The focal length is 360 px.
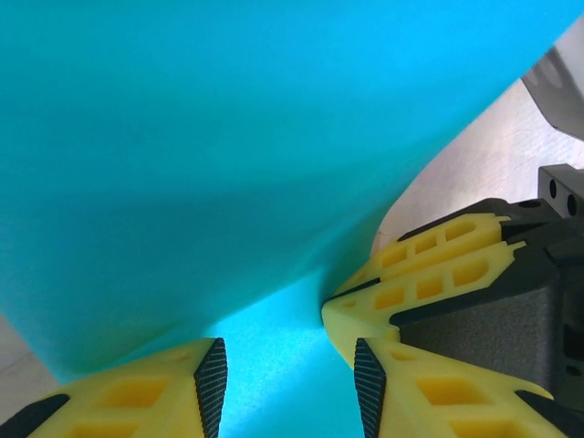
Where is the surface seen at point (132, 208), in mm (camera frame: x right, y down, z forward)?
(-32, -2, 75)

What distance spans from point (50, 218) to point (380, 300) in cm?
8.7

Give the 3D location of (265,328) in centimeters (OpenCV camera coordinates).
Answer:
(-0.7, 3.4, 11.3)

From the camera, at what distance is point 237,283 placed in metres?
0.10

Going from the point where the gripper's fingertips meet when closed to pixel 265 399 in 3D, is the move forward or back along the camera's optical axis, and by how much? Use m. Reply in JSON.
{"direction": "forward", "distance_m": 0.030}

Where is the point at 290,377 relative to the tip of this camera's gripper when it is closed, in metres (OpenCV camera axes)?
(0.001, 0.021, 0.035)

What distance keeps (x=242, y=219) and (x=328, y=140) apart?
3.7 cm

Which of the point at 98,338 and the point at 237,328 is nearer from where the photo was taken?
the point at 98,338

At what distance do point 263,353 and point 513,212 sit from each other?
9.0cm

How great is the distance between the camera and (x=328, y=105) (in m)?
0.10

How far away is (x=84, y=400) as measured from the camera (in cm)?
6.1

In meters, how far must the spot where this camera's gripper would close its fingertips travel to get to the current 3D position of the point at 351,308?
0.03

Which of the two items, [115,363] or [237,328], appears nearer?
[115,363]

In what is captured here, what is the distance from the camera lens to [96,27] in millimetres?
60

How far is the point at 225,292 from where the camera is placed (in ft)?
0.33

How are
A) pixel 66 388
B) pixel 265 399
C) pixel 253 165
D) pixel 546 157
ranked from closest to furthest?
1. pixel 66 388
2. pixel 253 165
3. pixel 265 399
4. pixel 546 157

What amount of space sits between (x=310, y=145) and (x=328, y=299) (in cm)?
5.6

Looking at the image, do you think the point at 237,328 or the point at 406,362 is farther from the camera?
the point at 237,328

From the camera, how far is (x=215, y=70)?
7.8 cm

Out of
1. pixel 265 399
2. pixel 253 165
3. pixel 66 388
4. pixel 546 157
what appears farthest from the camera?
pixel 546 157

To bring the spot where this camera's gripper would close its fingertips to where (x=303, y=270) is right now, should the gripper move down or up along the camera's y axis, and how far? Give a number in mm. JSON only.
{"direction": "up", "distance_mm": 19}

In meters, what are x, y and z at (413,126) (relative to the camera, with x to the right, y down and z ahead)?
(0.048, -0.035, 0.134)

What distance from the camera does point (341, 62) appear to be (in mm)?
103

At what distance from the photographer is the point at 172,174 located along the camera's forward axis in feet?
0.26

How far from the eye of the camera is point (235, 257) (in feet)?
0.32

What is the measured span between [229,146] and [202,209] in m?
0.02
